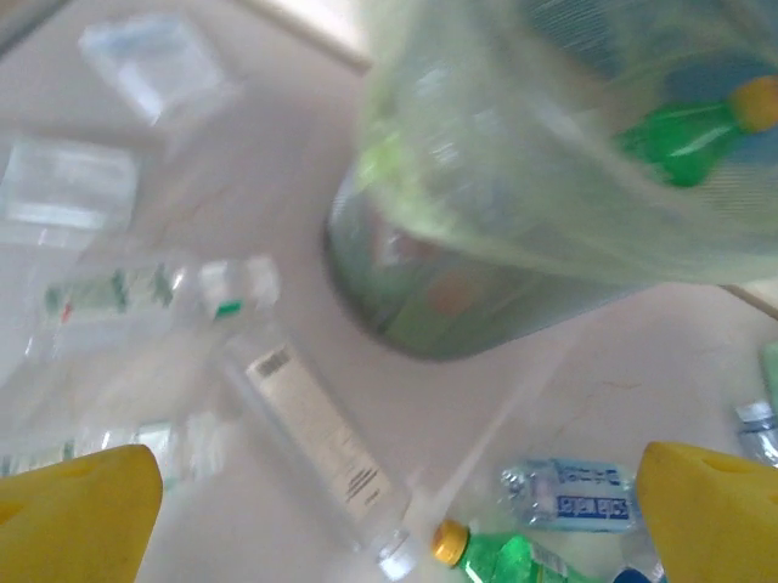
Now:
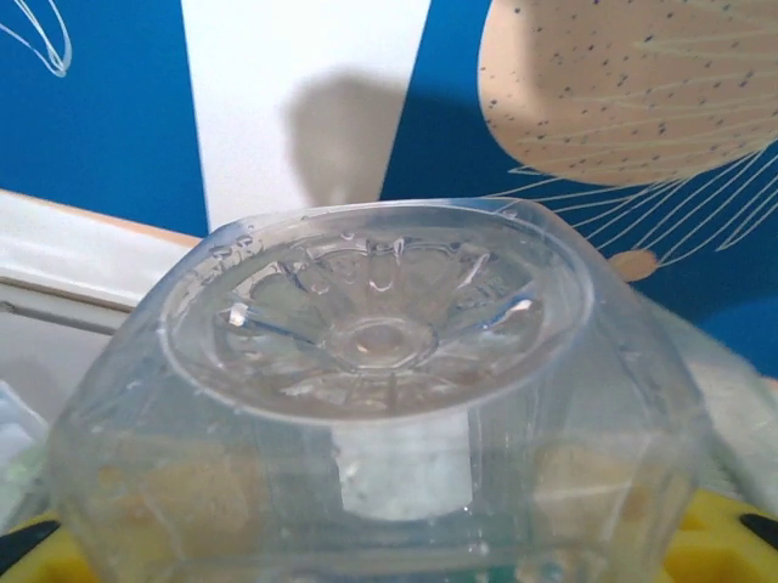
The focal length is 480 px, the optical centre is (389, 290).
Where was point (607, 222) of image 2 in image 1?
out of view
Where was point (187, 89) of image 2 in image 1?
out of view
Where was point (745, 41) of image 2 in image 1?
out of view
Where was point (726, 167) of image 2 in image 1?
out of view
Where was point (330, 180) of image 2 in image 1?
out of view
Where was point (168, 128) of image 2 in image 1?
out of view
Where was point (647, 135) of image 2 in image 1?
out of view
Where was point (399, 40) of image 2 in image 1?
out of view
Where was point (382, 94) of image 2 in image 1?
out of view
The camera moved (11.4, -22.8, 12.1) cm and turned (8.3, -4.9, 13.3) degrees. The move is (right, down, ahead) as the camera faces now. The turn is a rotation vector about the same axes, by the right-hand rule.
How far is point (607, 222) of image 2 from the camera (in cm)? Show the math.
Same point in image 1: out of view, so can't triangulate
Depth ≈ 31.7 cm
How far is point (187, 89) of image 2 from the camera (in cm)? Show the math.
Same point in image 1: out of view, so can't triangulate
Depth ≈ 28.3 cm
